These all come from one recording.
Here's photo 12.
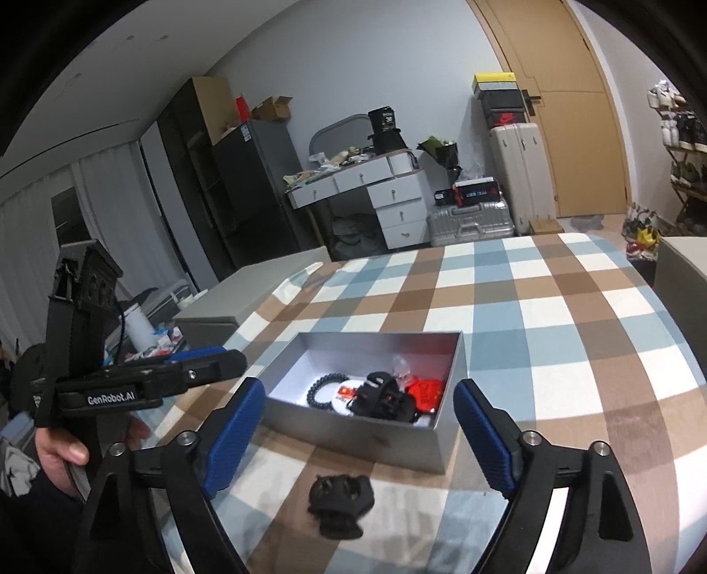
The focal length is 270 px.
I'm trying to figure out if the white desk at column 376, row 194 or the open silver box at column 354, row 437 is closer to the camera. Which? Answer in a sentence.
Weighing the white desk at column 376, row 194 against the open silver box at column 354, row 437 for camera distance, the nearer is the open silver box.

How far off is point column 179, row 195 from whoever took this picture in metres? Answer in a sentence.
By my estimate, point column 179, row 195 is 2.269 metres from the camera.

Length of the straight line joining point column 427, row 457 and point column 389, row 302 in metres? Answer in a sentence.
The straight-line distance between point column 427, row 457 and point column 389, row 302 is 0.298 metres.

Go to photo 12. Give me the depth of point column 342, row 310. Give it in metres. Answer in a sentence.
The distance between the lens and point column 342, row 310 is 0.468 metres.

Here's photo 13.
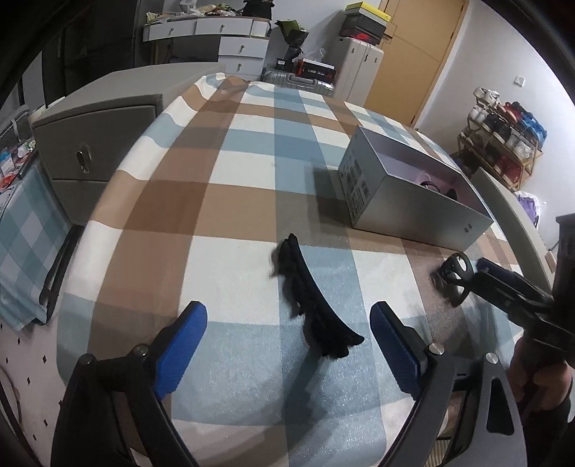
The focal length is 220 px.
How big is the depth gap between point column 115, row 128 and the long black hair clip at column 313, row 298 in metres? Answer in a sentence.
The additional distance from the camera to point column 115, row 128, beyond the long black hair clip at column 313, row 298, is 0.104 metres.

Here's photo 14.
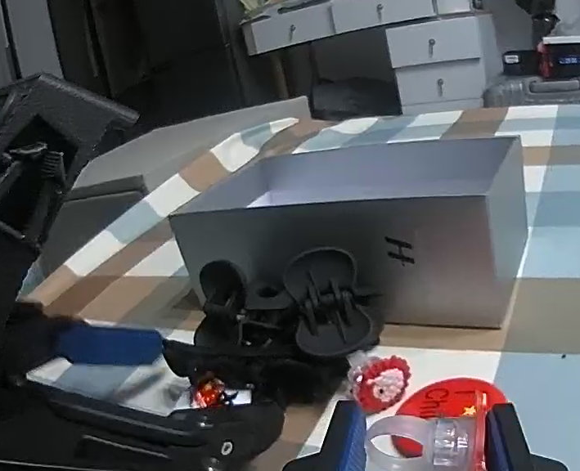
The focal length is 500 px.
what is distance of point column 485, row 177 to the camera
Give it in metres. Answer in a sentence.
In camera coordinates, point column 485, row 177 has a depth of 0.273 metres.

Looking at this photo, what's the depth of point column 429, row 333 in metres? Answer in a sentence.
The distance between the lens and point column 429, row 333 is 0.221 metres.

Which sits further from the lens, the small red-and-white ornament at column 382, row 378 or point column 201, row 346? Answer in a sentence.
Of point column 201, row 346 and the small red-and-white ornament at column 382, row 378, the one farther from the camera is point column 201, row 346.

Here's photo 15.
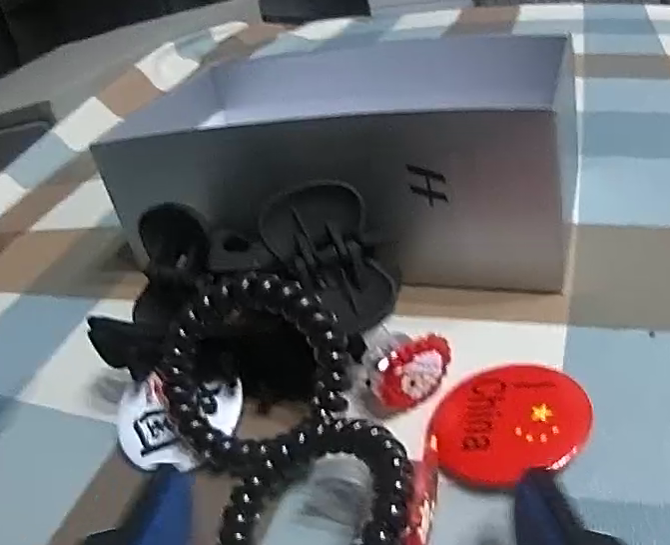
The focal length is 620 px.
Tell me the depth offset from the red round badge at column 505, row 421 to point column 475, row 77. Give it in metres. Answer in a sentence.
With the red round badge at column 505, row 421 set to zero depth, point column 475, row 77 sits at 0.107 metres.

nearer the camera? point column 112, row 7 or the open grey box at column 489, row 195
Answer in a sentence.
Point column 112, row 7 and the open grey box at column 489, row 195 differ in depth, and the closer of them is the open grey box at column 489, row 195.

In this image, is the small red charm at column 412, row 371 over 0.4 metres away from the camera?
No

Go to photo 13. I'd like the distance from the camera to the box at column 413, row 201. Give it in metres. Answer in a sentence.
The estimated depth of the box at column 413, row 201 from the camera is 0.165 metres.

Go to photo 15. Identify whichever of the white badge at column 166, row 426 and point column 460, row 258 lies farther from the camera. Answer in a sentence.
Of the white badge at column 166, row 426 and point column 460, row 258, the more remote from the camera is point column 460, row 258.

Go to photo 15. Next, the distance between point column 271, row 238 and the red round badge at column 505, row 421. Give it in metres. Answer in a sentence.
The distance from point column 271, row 238 to the red round badge at column 505, row 421 is 0.083 metres.

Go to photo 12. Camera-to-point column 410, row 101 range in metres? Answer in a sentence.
Looking through the camera, point column 410, row 101 is about 1.580 metres away.

